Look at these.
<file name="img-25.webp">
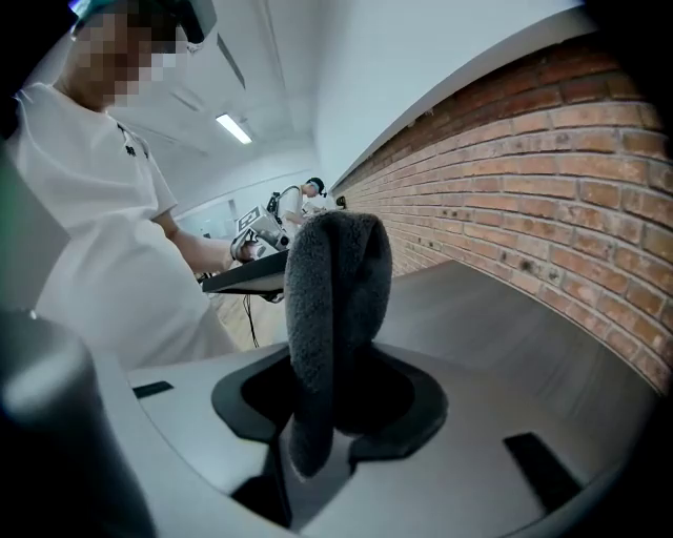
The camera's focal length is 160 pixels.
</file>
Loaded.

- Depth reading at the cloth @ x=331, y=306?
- 2.8 in.
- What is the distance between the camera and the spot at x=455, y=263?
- 24.8 in.
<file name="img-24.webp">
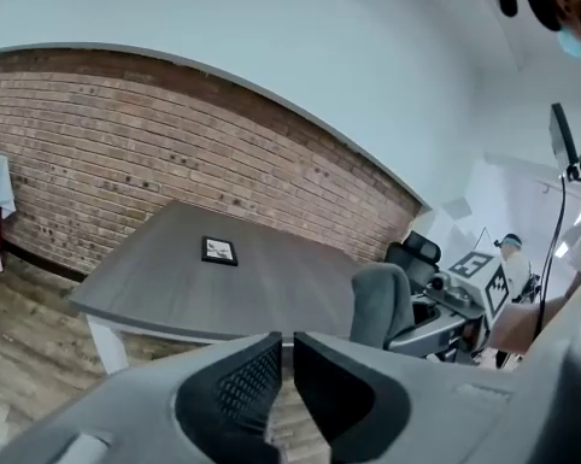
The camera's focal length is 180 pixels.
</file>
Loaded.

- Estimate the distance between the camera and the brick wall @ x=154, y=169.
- 32.8 in.
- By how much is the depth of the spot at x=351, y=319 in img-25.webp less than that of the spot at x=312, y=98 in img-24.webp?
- 29.5 in.
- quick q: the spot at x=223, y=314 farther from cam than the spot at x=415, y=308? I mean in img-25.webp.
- Yes.
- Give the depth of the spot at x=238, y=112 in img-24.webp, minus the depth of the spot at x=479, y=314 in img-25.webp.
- 21.0 in.
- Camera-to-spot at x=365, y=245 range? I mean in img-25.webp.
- 3.1 in.
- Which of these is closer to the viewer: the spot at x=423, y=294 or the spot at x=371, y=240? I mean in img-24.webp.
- The spot at x=423, y=294.
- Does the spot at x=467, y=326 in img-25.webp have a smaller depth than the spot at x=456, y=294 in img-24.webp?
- No.
